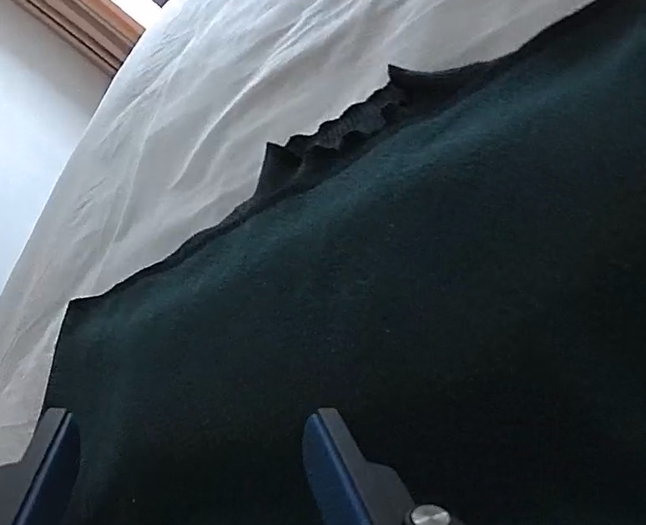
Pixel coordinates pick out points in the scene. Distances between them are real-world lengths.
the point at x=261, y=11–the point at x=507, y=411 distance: 64.0 centimeters
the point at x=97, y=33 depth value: 214.5 centimeters
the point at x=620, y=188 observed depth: 16.2 centimeters
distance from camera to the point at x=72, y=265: 50.0 centimeters
